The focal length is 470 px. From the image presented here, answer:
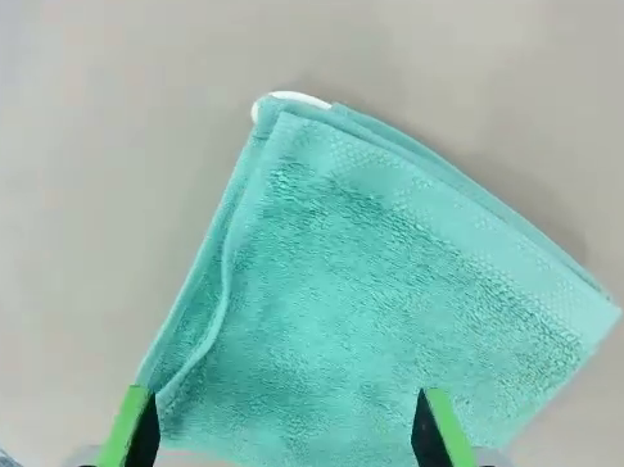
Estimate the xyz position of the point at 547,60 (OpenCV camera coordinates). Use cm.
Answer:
(10.0, -7.4, 17.1)

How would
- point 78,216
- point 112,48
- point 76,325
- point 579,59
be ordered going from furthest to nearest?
1. point 76,325
2. point 78,216
3. point 112,48
4. point 579,59

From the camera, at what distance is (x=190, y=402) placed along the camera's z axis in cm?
19.9

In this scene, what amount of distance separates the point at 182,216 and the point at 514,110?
157 mm

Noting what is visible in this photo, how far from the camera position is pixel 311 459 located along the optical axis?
208 millimetres

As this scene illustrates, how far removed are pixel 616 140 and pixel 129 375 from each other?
0.284 meters

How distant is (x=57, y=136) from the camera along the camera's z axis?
21.3 centimetres

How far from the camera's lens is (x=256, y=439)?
0.206m

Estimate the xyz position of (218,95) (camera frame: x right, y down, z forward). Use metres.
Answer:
(-0.040, -0.061, 0.196)

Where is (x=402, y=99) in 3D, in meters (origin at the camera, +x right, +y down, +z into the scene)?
(0.038, -0.056, 0.186)

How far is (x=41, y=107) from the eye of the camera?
0.209 m

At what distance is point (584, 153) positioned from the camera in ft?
0.587

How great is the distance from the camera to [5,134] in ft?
0.711

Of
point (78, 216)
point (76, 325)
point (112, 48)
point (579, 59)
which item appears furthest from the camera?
point (76, 325)

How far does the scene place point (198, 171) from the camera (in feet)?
0.680

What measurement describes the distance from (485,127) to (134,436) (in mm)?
172

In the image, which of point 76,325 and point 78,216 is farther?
point 76,325

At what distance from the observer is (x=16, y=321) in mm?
253

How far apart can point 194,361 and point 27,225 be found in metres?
0.131

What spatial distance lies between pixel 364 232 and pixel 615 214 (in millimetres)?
121

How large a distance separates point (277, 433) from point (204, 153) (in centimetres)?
13.5

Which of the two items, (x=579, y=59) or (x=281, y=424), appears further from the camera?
(x=281, y=424)

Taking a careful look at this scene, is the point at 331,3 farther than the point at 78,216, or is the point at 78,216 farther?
the point at 78,216
